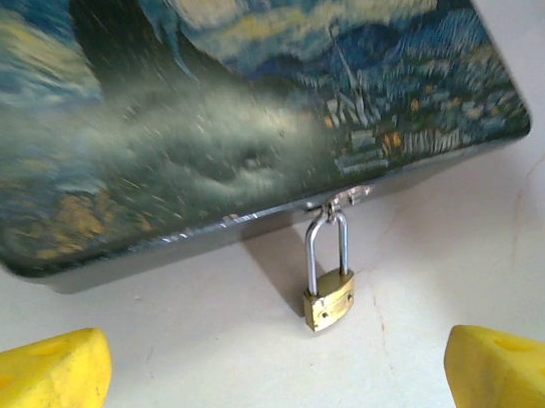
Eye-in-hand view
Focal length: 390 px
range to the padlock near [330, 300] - 0.203 m
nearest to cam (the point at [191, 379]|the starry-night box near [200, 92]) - the starry-night box near [200, 92]
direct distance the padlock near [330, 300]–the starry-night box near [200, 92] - 0.123 m
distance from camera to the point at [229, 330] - 0.204 m
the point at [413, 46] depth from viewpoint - 0.186 m
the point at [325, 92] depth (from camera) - 0.160 m
